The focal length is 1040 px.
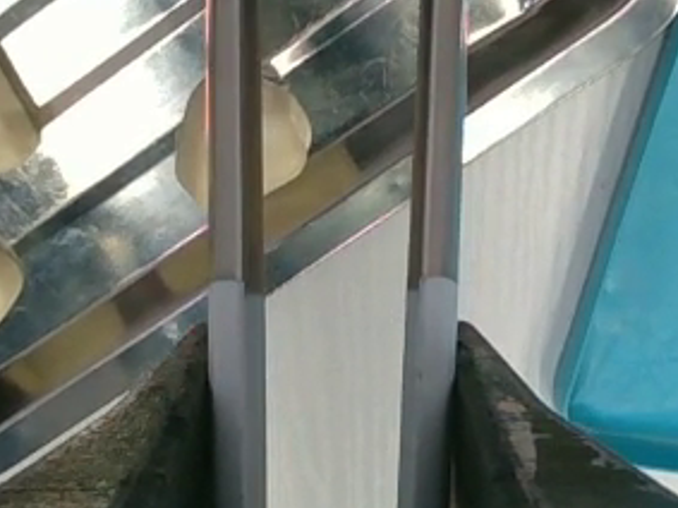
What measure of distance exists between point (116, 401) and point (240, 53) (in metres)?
0.166

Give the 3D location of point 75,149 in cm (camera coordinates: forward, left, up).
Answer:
(24.3, 6.2, 2.5)

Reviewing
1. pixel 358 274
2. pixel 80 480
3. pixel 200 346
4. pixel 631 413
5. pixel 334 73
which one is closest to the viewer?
pixel 80 480

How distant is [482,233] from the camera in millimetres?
267

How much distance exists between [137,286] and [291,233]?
1.66 inches

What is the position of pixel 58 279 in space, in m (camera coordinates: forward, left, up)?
(0.259, 0.070, -0.006)

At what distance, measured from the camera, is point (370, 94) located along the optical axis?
24.4 cm

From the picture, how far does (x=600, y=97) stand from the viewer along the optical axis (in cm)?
25.2

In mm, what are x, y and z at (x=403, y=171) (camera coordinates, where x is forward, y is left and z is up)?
(245, -15, 20)

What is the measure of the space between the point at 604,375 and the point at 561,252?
42 millimetres

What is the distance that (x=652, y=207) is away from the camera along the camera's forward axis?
26.7 centimetres

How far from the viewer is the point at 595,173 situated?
10.33 inches

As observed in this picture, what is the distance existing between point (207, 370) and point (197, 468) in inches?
0.64

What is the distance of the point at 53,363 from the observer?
268mm

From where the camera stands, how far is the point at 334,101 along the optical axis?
24.5cm

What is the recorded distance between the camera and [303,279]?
0.268 metres

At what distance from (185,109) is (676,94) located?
0.119 meters

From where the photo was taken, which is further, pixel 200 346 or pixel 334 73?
pixel 334 73

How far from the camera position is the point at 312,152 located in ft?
0.822

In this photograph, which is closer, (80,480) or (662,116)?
(80,480)

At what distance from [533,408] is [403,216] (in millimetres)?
157

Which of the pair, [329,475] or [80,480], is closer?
[80,480]

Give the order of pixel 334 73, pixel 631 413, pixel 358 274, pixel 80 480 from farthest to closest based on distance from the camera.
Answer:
pixel 631 413, pixel 358 274, pixel 334 73, pixel 80 480
